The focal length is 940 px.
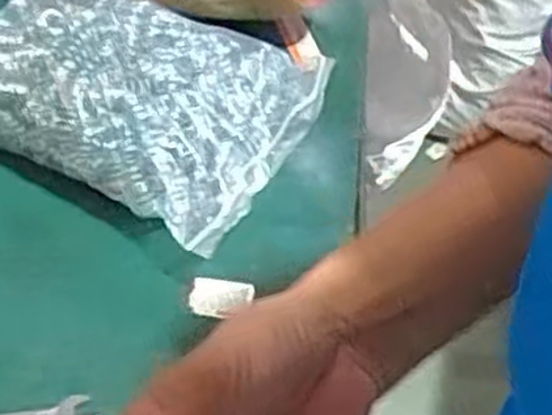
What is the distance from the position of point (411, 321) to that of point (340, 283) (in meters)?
0.031

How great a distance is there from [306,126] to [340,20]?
0.197 metres

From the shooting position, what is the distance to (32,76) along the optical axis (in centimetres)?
64.3

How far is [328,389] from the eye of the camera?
35.1 centimetres

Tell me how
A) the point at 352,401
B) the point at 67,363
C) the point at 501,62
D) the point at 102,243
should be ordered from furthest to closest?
the point at 501,62
the point at 102,243
the point at 67,363
the point at 352,401

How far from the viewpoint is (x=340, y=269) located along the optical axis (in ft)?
1.208

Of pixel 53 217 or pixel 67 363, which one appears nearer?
pixel 67 363

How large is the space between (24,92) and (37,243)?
0.340 feet

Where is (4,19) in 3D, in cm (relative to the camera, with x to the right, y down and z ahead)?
(-19.5, -13.6, 68.2)

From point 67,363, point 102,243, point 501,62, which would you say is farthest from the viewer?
point 501,62

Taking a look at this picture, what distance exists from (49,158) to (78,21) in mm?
98

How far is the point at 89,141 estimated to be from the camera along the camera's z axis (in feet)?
2.094

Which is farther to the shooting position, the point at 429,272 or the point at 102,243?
the point at 102,243

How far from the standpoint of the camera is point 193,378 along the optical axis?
12.78 inches

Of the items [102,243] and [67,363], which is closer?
[67,363]

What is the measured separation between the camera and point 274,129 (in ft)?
2.315

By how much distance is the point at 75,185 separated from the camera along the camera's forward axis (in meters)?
0.665

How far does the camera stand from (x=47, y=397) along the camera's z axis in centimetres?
58.8

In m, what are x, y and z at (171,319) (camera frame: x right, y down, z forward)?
(-0.068, 0.073, 0.634)

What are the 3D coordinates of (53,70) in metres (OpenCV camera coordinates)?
(-0.151, -0.094, 0.645)

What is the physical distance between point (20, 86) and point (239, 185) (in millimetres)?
164

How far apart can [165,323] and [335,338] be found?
0.976ft

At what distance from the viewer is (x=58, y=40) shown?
653 millimetres
